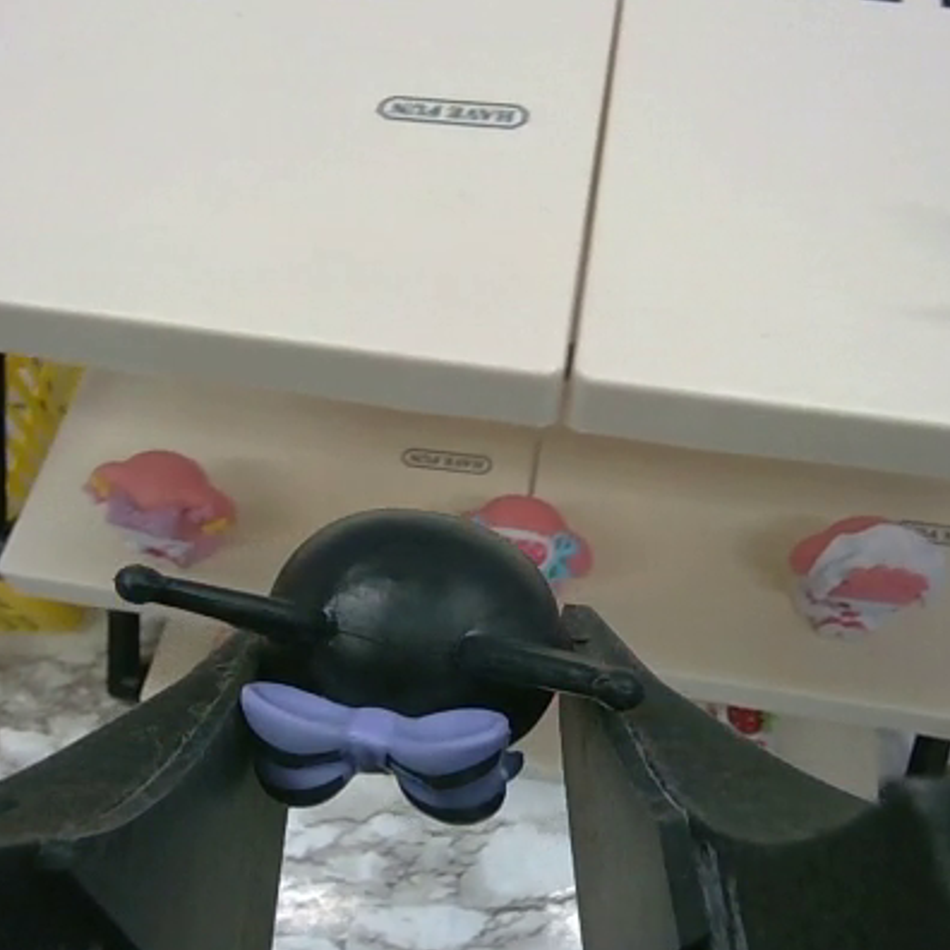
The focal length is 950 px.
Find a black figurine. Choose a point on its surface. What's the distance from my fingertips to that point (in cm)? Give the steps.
Where the fingertips would meet: pixel (428, 621), depth ≈ 14.9 cm
Black figurine: pixel (416, 641), depth ≈ 11.7 cm
Forward = object depth - fingertip depth = 11.7 - 14.9 = -3.2 cm
Right of the fingertips ≈ 0.0 cm
Down from the fingertips ≈ -0.2 cm
Total distance = √(forward² + right² + down²) = √((-3.2)² + 0.0² + (-0.2)²) = 3.2 cm
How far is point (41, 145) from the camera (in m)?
0.257
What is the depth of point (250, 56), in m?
0.275
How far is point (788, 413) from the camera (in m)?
0.215
